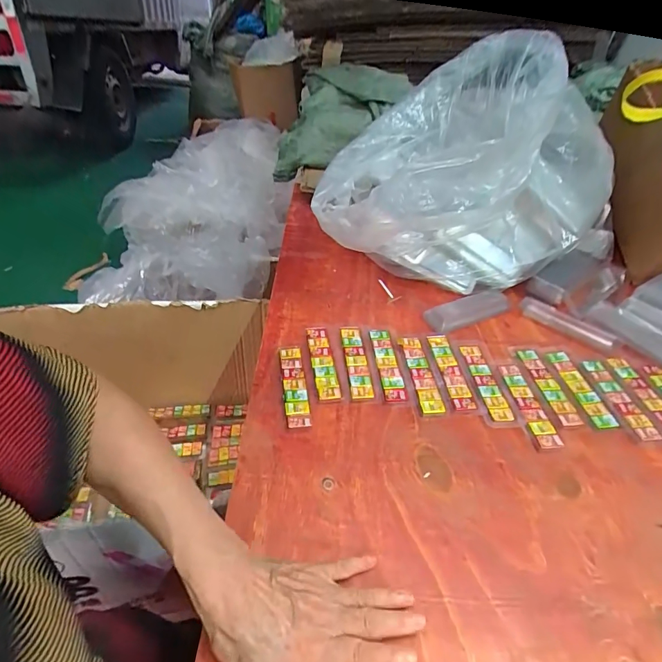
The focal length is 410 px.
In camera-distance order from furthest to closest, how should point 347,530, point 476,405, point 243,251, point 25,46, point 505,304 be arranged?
point 25,46 > point 243,251 > point 505,304 > point 476,405 > point 347,530

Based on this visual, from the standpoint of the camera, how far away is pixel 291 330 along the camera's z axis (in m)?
0.558

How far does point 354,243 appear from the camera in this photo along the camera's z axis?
519mm

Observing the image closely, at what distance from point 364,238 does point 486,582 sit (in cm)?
36.5

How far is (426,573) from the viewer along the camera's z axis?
339mm

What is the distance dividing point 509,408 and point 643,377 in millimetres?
198

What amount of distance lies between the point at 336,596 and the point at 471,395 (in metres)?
0.265

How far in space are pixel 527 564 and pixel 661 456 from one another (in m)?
0.213

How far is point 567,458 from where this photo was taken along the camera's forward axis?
0.426m

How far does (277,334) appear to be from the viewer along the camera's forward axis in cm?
55.0

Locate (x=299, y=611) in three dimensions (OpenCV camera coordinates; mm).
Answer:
(-22, 194, 286)

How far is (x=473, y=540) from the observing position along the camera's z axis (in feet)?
1.191

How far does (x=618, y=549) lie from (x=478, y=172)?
41.1cm

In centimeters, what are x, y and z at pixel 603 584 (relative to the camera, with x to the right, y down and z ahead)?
(22.4, 20.8, 34.0)

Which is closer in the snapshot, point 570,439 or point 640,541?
point 640,541

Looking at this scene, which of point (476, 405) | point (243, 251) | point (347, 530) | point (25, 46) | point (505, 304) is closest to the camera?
point (347, 530)

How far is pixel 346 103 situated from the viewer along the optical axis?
1.008 m

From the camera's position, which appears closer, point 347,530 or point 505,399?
point 347,530

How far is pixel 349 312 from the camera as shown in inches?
23.25

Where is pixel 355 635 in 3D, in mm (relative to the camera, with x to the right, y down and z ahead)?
(17, 210, 286)

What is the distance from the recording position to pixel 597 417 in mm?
464

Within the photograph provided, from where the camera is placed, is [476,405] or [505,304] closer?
[476,405]

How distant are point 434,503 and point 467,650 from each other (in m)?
0.110
